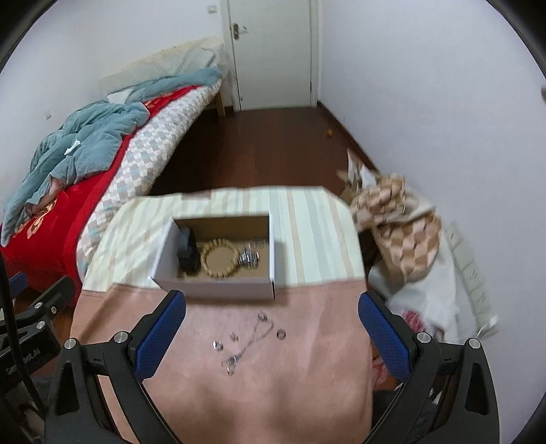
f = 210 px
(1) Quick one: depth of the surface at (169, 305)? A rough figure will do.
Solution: Somewhere near 9 centimeters.
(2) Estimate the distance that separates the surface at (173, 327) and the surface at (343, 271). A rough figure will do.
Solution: They're about 30 centimeters apart.
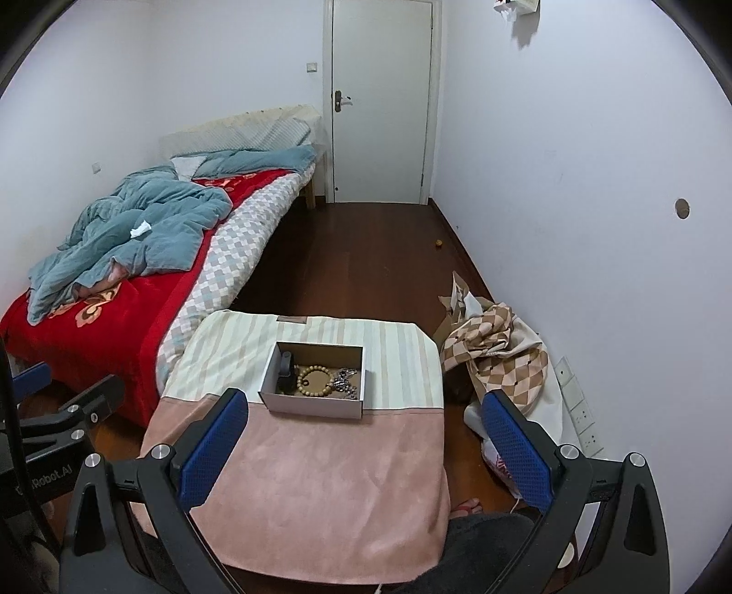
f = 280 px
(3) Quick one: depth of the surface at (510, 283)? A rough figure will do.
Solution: Somewhere near 115 centimeters.
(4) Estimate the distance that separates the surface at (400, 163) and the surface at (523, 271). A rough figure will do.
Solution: They're about 161 centimeters apart.
